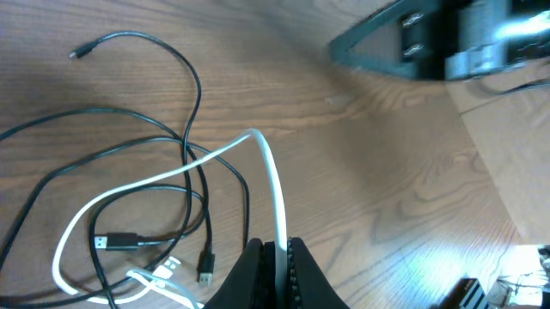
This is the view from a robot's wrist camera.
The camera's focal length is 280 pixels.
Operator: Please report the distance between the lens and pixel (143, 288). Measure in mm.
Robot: 273
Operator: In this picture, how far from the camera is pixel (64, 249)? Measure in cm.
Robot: 25.1
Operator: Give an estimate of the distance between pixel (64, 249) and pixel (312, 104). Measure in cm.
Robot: 39.5
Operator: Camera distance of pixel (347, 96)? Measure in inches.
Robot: 22.0
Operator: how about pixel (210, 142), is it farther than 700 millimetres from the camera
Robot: no
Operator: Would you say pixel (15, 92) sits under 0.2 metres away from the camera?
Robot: no
